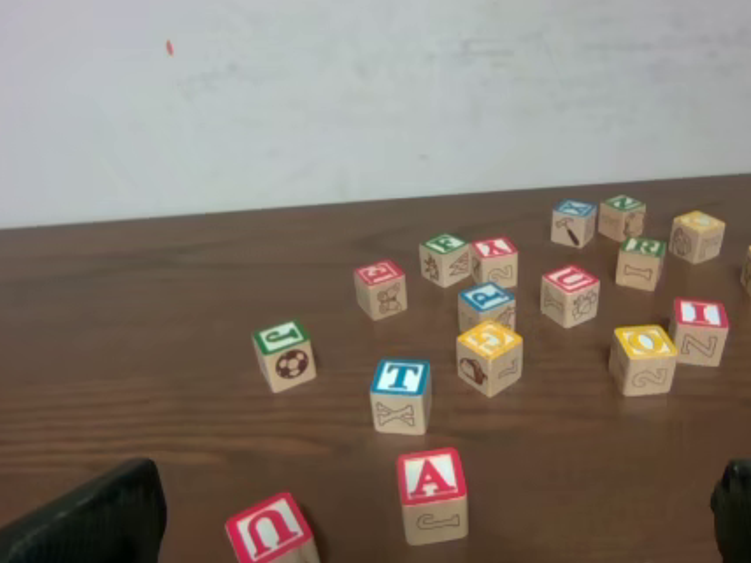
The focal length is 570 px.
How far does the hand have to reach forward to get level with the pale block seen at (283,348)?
0.228 m
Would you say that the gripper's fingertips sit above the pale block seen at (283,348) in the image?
no
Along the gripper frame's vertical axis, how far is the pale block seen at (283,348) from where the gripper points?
0.114 m down
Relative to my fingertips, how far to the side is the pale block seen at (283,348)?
0.093 m to the left
